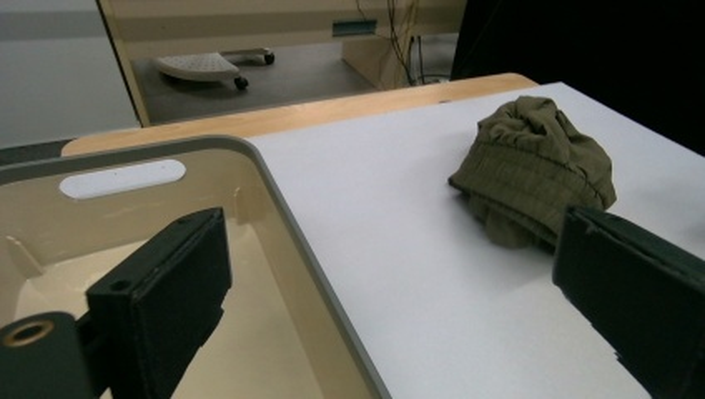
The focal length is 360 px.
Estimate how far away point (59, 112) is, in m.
1.221
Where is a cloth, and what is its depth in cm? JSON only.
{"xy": [532, 178], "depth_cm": 29.5}
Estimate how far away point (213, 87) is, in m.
1.836
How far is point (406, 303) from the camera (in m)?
0.298
